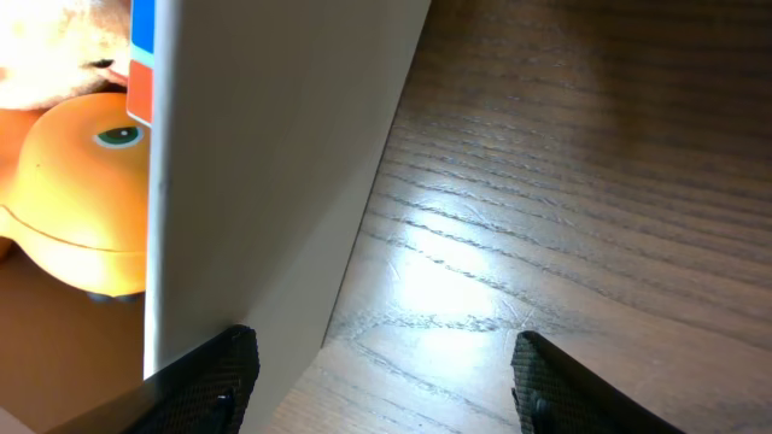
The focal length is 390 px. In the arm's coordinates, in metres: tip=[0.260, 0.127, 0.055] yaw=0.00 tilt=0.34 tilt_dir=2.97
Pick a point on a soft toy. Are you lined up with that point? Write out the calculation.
Soft toy: at (74, 148)
Spot straight below the gripper: (440, 244)
Error right in the picture ≈ -0.094 m
Error up in the picture ≈ 0.044 m
Picture right, in the arm's axes = (cos(yaw), sin(yaw)) = (cos(0.00), sin(0.00)) = (1.000, 0.000)
Picture up, in the arm's axes = (-sin(yaw), cos(yaw)) = (0.000, 1.000)
Move = error right × picture right + error up × picture up = -0.094 × (1.000, 0.000) + 0.044 × (0.000, 1.000) = (-0.094, 0.044) m
Goal = tip + move = (0.260, 0.127) + (-0.094, 0.044) = (0.166, 0.171) m
Distance to move = √((-0.094)² + 0.044²) = 0.104 m
Lined up (within 0.02 m)? 0.104 ≥ 0.02, so no
